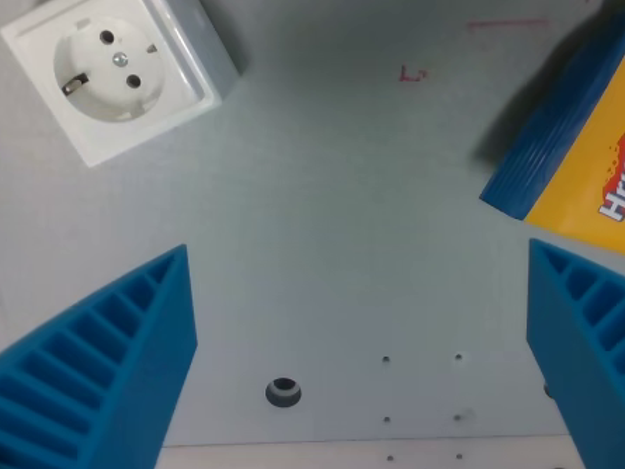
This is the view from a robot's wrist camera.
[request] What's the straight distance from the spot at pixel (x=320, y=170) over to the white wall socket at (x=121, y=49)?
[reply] ~104mm
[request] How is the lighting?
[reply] Dim and soft, with gentle shadows
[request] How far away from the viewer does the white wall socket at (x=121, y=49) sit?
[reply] ~327mm
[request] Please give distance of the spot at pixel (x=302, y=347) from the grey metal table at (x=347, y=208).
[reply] ~78mm
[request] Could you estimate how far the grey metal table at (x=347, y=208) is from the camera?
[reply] ~390mm
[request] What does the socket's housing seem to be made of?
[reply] It seems to be made of white plastic.
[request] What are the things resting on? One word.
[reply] Table
